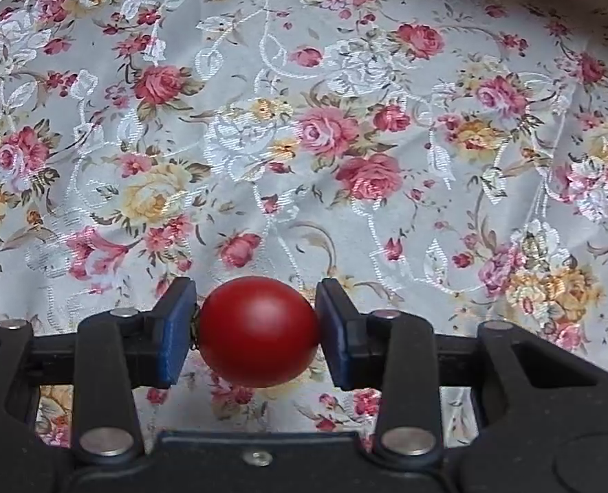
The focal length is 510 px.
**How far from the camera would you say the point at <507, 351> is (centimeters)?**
about 9.0 centimeters

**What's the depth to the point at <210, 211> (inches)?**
about 8.3 inches

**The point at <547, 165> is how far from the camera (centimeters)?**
about 23.0 centimeters

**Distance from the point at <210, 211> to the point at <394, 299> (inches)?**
about 3.3 inches

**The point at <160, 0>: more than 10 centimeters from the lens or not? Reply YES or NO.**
YES

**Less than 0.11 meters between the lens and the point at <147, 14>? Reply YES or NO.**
NO

